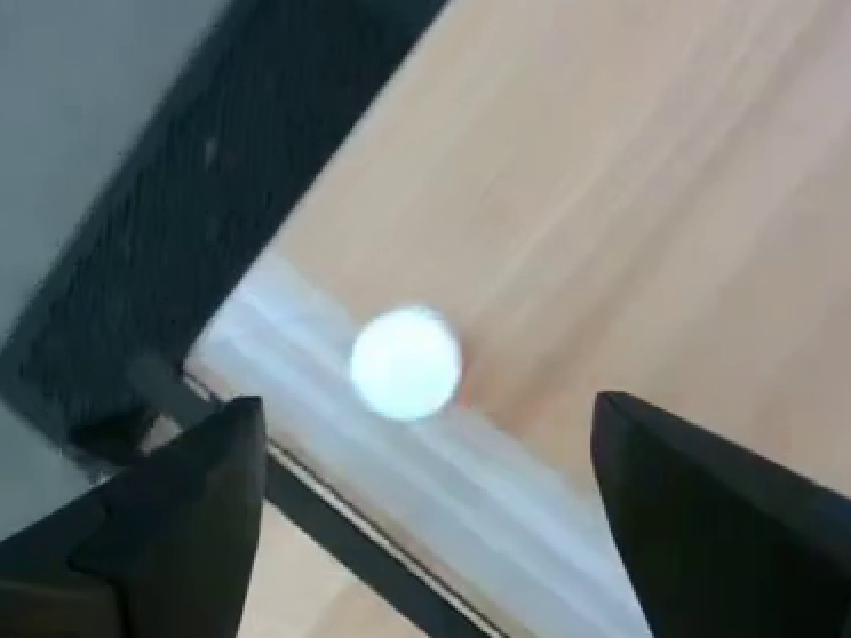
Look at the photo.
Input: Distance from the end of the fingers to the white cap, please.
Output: 2.7 inches
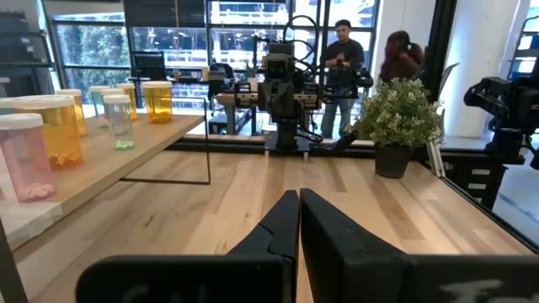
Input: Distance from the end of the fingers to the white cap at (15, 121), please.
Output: 8.2 inches
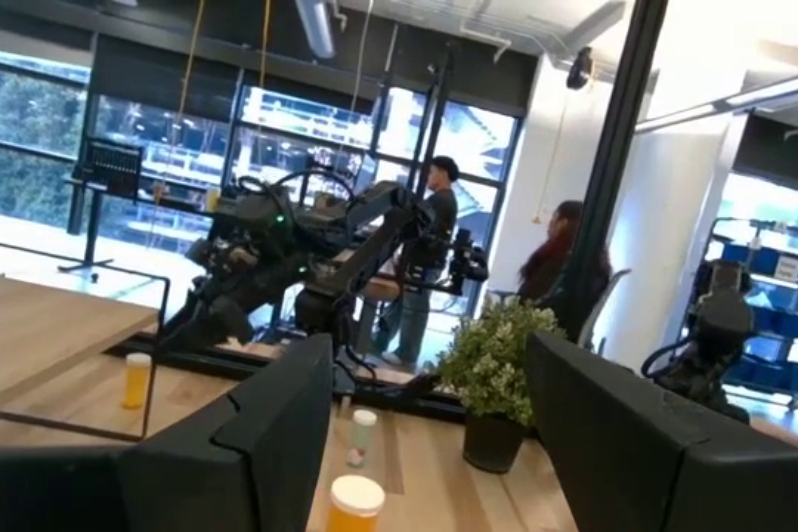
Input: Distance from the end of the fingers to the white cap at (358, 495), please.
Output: 12.9 inches
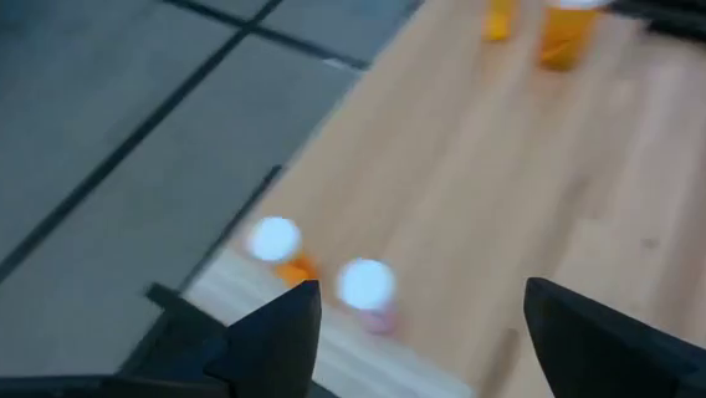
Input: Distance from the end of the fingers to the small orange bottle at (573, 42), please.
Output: 11.8 inches
